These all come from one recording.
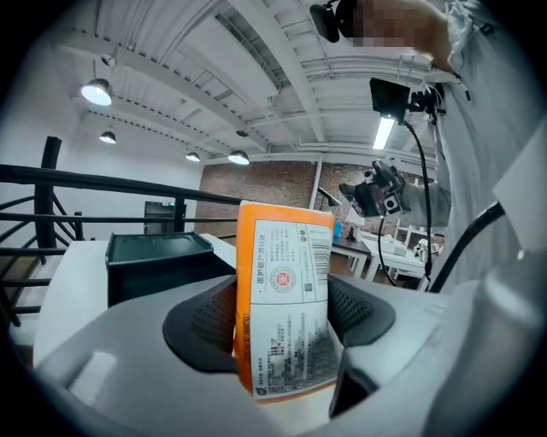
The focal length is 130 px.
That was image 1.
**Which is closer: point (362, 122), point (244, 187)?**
Point (362, 122).

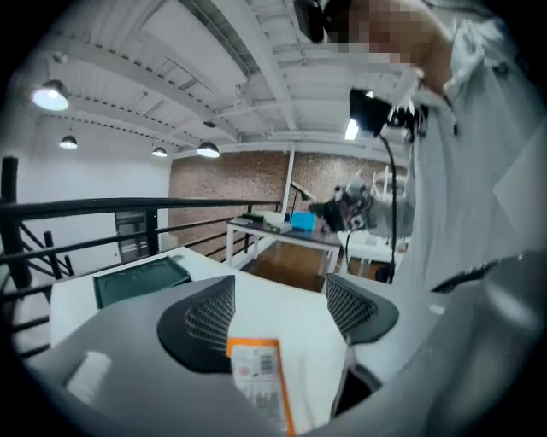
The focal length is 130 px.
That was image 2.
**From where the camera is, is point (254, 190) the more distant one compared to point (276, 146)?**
Yep.

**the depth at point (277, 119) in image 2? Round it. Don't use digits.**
Two hundred seventy-four centimetres.

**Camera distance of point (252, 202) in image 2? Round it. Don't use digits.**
Two hundred nine centimetres.

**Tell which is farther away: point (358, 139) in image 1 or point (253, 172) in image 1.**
Point (253, 172) in image 1.

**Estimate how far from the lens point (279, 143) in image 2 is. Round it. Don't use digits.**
Three hundred thirty-five centimetres.

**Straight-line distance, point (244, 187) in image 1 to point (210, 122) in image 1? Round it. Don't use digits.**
Two hundred forty-one centimetres.

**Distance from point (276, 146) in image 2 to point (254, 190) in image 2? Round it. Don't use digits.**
One hundred forty-seven centimetres.

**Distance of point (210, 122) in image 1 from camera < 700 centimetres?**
Yep.

